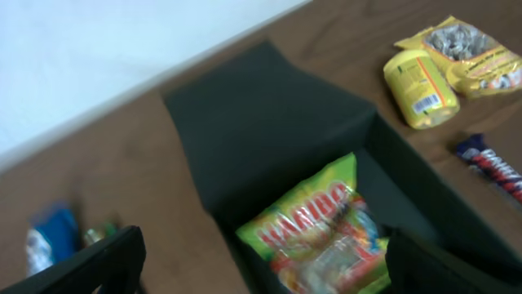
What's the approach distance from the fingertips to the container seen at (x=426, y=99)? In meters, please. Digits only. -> 0.222
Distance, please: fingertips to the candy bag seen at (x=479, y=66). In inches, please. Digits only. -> 14.9
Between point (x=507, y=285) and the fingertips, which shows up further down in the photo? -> point (x=507, y=285)
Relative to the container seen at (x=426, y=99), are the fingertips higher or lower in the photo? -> lower
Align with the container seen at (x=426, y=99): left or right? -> right
